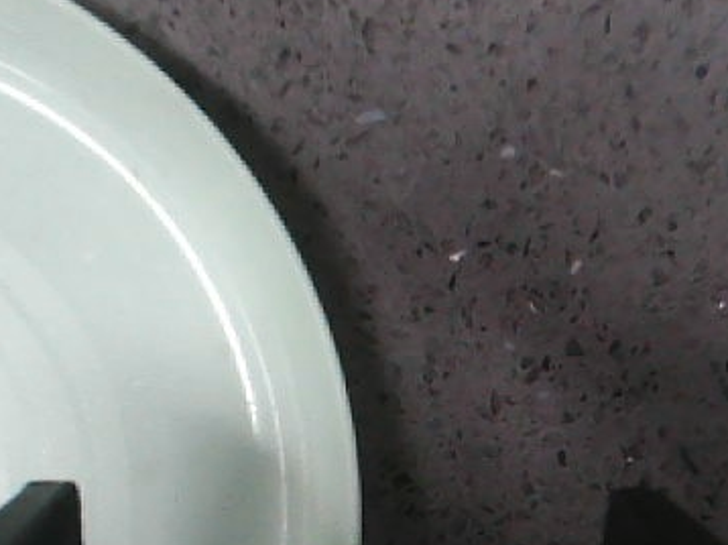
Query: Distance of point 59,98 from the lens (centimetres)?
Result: 16.5 cm.
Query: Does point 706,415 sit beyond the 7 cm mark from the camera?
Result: Yes.
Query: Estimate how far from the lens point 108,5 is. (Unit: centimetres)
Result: 17.1 cm.
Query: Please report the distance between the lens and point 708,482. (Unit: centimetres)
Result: 17.5 cm.
